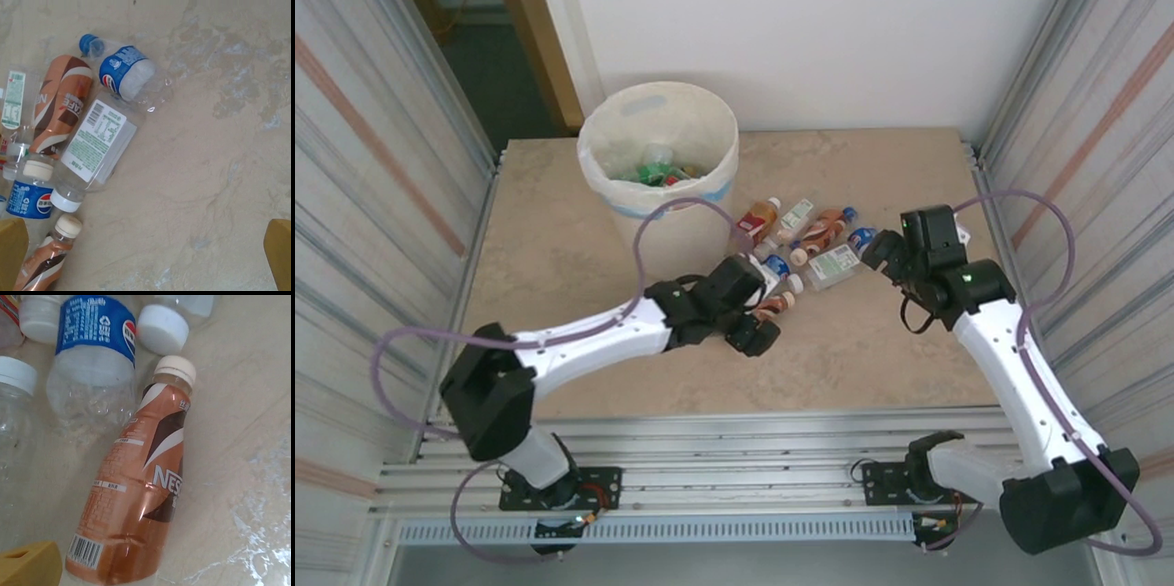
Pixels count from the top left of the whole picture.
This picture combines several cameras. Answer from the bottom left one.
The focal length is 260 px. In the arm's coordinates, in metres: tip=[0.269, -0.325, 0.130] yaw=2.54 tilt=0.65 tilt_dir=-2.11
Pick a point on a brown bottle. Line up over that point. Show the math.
Brown bottle: pixel (138, 490)
Spot straight below the gripper: (181, 526)
Gap right in the picture: about -0.024 m
Gap up in the picture: about 0.025 m
Picture right, in the arm's axes = (cos(yaw), sin(yaw)) = (cos(2.54), sin(2.54)) = (-0.824, 0.566)
Picture up, in the arm's axes = (-sin(yaw), cos(yaw)) = (-0.566, -0.824)
Move = gap right * picture right + gap up * picture up = -0.024 * (-0.824, 0.566) + 0.025 * (-0.566, -0.824) = (0.006, -0.034) m
New position = tip + move = (0.269, -0.325) + (0.006, -0.034) = (0.275, -0.359) m
Length of the move = sqrt(0.006^2 + (-0.034)^2) = 0.035 m
Lined up before the move (within 0.02 m)? 0.035 >= 0.02, so no
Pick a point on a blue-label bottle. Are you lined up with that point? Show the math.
Blue-label bottle: pixel (95, 355)
Spot straight below the gripper: (181, 526)
Gap right in the picture: about -0.055 m
Gap up in the picture: about 0.112 m
Picture right, in the arm's axes = (cos(yaw), sin(yaw)) = (cos(2.54), sin(2.54)) = (-0.824, 0.566)
Picture up, in the arm's axes = (-sin(yaw), cos(yaw)) = (-0.566, -0.824)
Move = gap right * picture right + gap up * picture up = -0.055 * (-0.824, 0.566) + 0.112 * (-0.566, -0.824) = (-0.018, -0.123) m
New position = tip + move = (0.269, -0.325) + (-0.018, -0.123) = (0.251, -0.448) m
Length of the move = sqrt((-0.018)^2 + (-0.123)^2) = 0.124 m
Lined up (within 0.02 m)? 0.124 >= 0.02, so no
